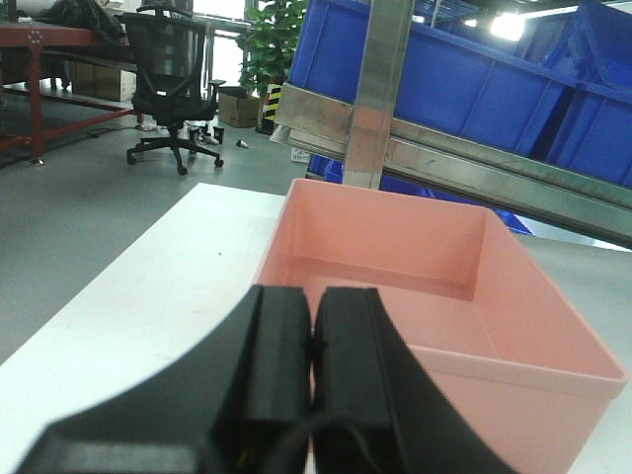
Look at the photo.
the spot at <540, 452> vs the spot at <389, 301>, which is further away
Comparing the spot at <540, 452> with the spot at <389, 301>, the object at greater depth is the spot at <389, 301>.
Could you check if the pink tub near <513, 389> is closer to the camera than 4.9 inches?
No.
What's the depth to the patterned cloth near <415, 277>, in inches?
This image doesn't seem to have a patterned cloth in it.
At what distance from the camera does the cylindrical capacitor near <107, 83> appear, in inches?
No cylindrical capacitor in view, so I can't say.
